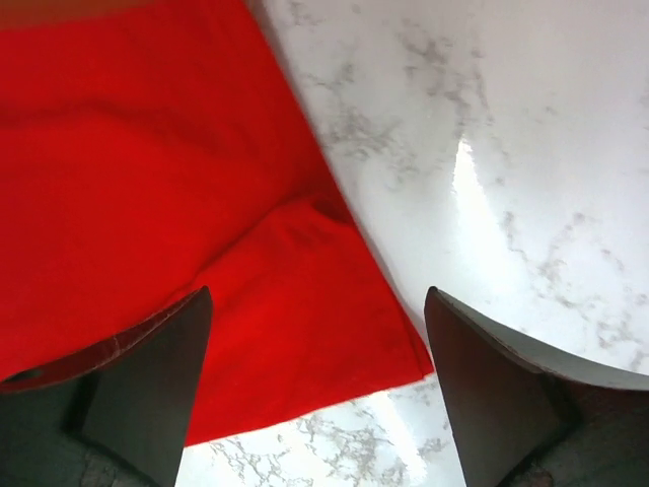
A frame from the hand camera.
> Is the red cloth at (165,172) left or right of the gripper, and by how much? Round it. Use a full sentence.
Compared with the fingertips, the red cloth at (165,172) sits off to the side by 8 centimetres left.
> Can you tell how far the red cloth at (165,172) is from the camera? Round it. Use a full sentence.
The red cloth at (165,172) sits 20 centimetres from the camera.
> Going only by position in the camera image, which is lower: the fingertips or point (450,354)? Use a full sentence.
Point (450,354) is lower in the camera image.
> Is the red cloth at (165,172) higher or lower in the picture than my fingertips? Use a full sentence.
In the picture, the red cloth at (165,172) appears higher than the fingertips.
